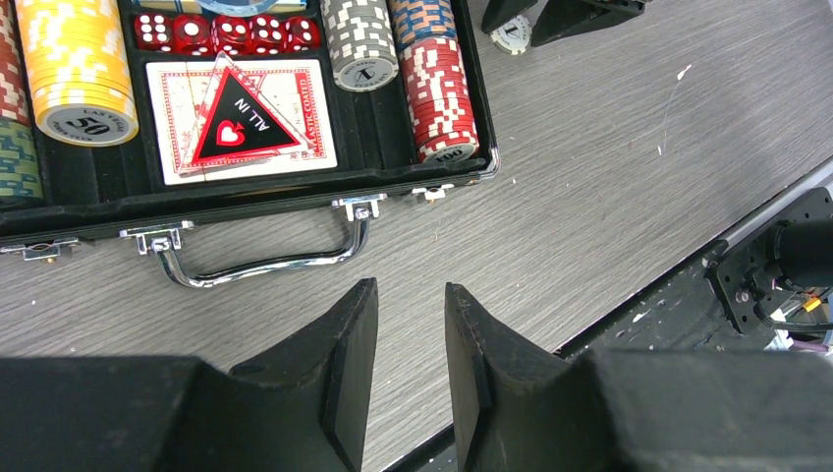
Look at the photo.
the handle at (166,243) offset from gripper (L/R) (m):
0.120 to the left
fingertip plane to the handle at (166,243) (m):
0.050
